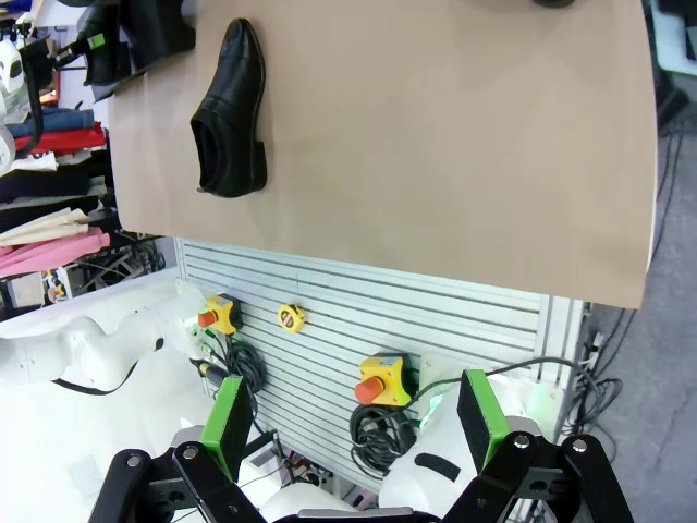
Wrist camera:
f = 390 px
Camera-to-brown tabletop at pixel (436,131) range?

402mm

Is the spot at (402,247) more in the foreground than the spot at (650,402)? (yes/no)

yes

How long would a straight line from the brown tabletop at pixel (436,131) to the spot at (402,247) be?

144mm

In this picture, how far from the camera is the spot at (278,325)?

889mm

